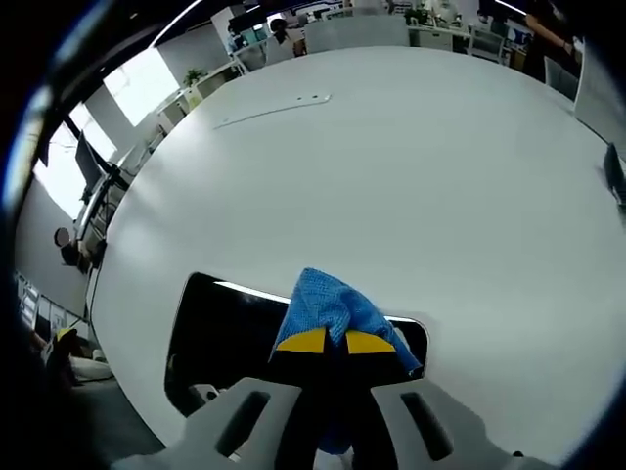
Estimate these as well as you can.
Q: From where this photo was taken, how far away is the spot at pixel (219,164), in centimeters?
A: 28.3 cm
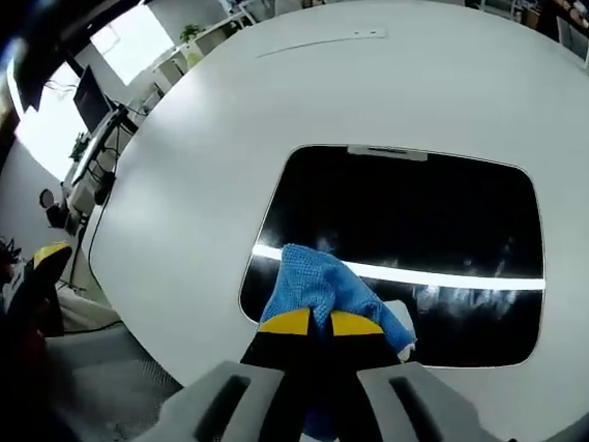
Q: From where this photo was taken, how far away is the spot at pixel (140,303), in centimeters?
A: 20.5 cm
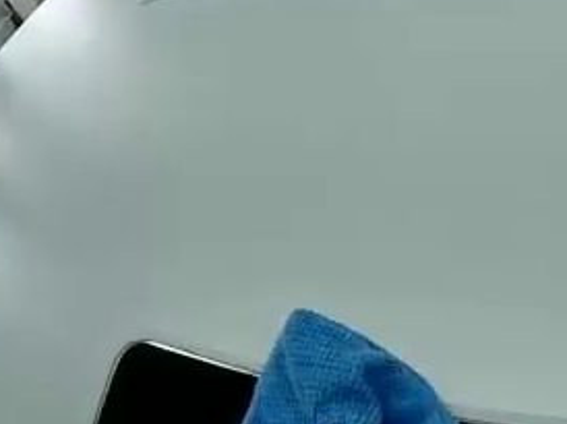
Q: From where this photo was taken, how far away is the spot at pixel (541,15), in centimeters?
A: 20.7 cm
